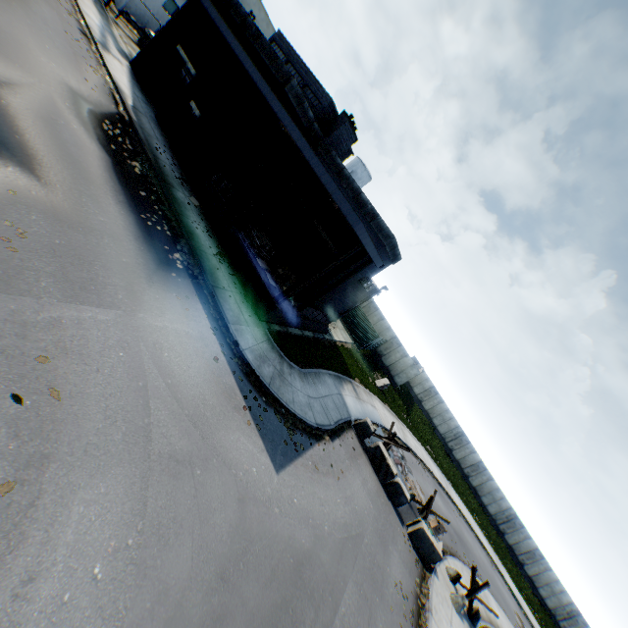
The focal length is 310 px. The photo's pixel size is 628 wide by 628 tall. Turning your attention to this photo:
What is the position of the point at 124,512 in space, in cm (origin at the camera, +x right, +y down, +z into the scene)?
(-317, 331, 523)

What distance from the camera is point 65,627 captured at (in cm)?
394

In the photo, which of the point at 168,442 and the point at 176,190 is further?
the point at 176,190

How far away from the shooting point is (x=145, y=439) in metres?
6.32

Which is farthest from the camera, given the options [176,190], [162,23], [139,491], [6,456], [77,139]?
[162,23]

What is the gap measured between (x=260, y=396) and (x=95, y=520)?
624cm

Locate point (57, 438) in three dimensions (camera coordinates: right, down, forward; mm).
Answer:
(-4105, 1986, 5023)

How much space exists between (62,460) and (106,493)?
0.88 m

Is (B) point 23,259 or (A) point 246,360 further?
(A) point 246,360

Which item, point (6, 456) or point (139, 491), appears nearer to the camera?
point (6, 456)

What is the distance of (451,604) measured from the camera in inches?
566

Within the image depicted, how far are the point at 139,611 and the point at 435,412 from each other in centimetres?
4534

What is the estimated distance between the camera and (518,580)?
33312 millimetres

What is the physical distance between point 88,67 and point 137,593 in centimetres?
1969

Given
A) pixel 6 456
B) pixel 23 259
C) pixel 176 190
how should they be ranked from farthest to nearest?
1. pixel 176 190
2. pixel 23 259
3. pixel 6 456

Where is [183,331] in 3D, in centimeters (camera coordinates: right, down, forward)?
(-386, 51, 933)

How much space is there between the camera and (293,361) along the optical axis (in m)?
14.8

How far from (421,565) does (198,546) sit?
43.3 ft

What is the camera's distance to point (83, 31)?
1630cm

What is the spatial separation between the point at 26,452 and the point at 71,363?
5.71 ft

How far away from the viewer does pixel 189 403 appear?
25.9 ft

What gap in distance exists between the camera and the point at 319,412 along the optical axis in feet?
45.6

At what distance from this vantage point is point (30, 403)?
16.3 ft
